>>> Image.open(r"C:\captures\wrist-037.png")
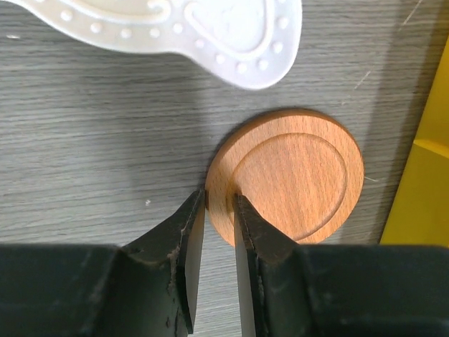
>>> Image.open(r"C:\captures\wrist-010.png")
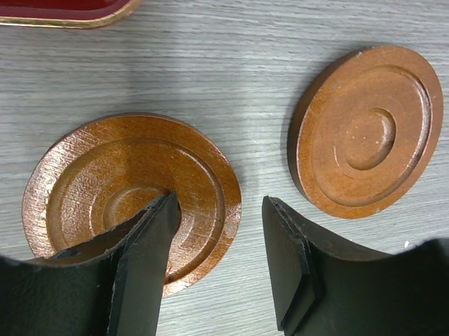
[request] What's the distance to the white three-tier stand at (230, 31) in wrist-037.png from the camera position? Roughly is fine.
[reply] 12 centimetres
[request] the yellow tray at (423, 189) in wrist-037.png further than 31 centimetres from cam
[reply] no
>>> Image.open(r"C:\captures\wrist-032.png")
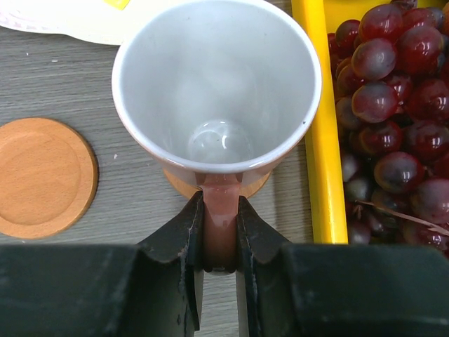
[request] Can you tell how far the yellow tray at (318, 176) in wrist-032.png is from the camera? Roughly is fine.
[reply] 16 centimetres
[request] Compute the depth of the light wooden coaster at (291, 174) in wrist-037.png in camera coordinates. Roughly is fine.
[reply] 15 centimetres
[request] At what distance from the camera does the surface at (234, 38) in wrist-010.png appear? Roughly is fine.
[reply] 14 centimetres
